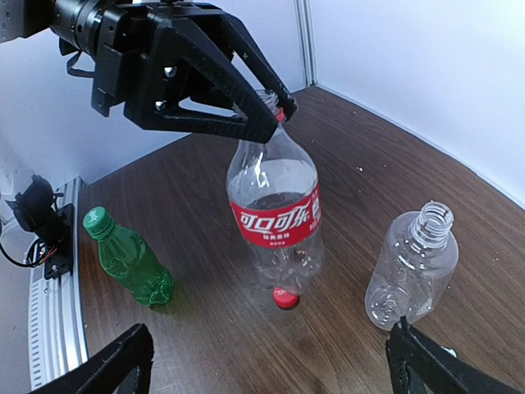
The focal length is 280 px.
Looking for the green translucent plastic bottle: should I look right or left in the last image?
left
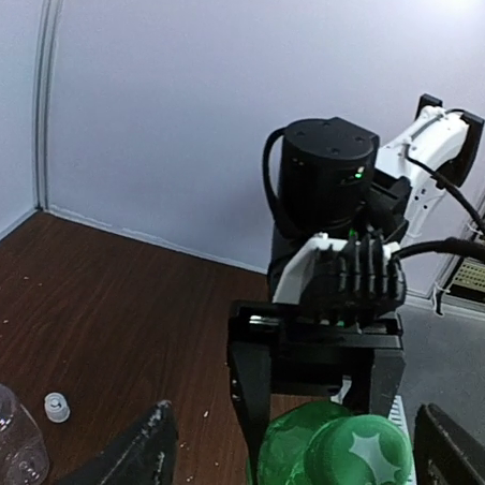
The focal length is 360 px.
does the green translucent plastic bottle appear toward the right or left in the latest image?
right
